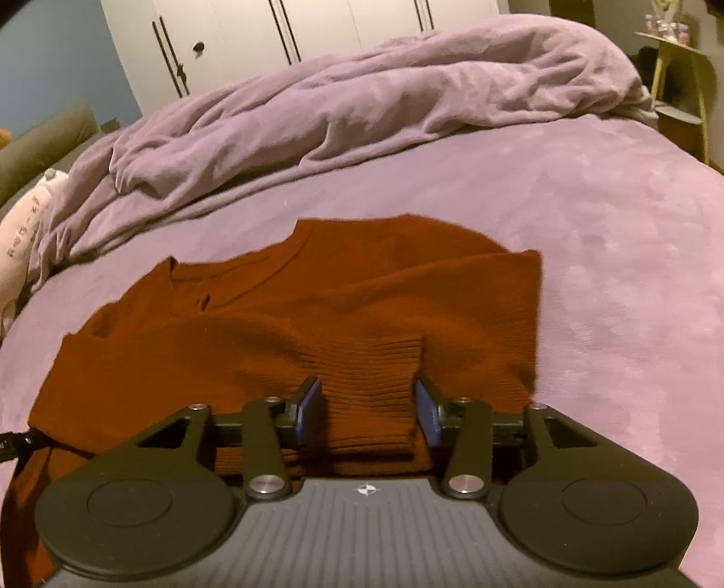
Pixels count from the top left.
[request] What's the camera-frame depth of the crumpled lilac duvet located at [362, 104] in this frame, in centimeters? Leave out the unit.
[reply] 41.3
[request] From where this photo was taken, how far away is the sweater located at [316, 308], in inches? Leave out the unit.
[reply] 8.9
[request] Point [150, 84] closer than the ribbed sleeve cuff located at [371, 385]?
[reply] no
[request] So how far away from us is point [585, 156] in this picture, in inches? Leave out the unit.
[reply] 12.0
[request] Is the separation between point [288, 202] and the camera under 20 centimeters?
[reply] no
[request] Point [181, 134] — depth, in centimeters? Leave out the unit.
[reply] 66.3
